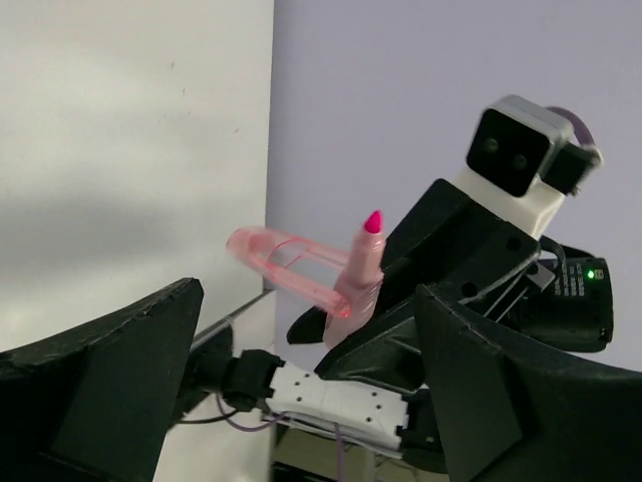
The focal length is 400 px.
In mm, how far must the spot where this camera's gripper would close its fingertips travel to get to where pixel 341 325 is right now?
26

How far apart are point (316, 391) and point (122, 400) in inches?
19.68

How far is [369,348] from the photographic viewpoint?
17.0cm

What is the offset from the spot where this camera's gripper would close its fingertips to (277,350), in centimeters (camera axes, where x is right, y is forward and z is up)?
(-9.9, 79.7, -23.8)

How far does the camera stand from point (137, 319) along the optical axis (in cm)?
10.0

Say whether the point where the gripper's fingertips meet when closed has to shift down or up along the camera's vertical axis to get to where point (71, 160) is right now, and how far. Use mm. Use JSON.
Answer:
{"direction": "up", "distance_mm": 102}

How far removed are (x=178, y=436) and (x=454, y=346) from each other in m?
0.645

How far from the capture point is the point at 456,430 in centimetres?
10.1

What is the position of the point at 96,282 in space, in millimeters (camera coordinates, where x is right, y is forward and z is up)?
(-252, 440, -43)

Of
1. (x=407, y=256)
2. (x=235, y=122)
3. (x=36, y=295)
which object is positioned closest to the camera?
(x=407, y=256)

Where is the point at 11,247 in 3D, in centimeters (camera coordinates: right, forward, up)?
(-27.6, 34.7, -0.3)

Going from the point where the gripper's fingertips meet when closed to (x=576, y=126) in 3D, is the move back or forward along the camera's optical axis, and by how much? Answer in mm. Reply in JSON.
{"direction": "forward", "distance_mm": 60}

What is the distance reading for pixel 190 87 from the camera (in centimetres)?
55.0

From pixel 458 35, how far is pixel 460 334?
754 millimetres

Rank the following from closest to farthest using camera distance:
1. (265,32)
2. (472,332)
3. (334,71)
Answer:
(472,332), (265,32), (334,71)

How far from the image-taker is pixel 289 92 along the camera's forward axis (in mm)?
816

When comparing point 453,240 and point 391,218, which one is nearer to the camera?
point 453,240

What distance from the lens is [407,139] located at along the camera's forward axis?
76.2cm

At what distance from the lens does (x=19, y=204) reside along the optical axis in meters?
0.349

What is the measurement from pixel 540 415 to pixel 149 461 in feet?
0.328

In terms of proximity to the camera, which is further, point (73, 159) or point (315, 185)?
point (315, 185)

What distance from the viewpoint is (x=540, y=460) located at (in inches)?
2.67

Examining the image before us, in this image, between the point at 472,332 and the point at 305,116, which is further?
the point at 305,116

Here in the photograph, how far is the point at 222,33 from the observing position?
1.979 feet

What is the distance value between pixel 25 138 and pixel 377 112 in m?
0.588

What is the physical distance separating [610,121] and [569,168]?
0.597 metres

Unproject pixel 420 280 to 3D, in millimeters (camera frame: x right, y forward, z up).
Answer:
(55, 217, -20)
